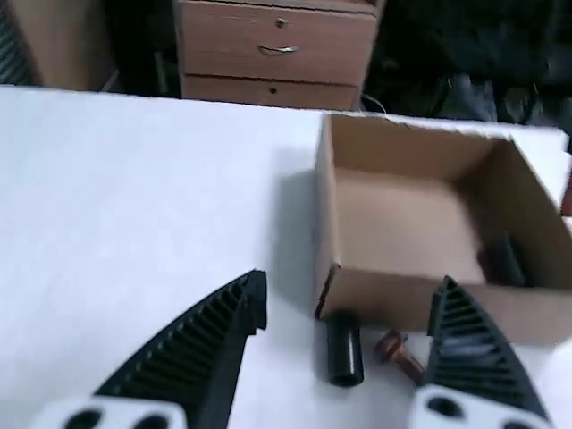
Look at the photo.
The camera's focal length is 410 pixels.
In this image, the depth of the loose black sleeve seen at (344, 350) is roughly 20.6 cm.
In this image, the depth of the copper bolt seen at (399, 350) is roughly 21.5 cm.
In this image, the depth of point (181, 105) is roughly 34.9 cm.
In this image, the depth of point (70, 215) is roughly 25.0 cm.
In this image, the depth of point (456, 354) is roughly 8.8 cm.
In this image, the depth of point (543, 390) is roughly 23.0 cm.
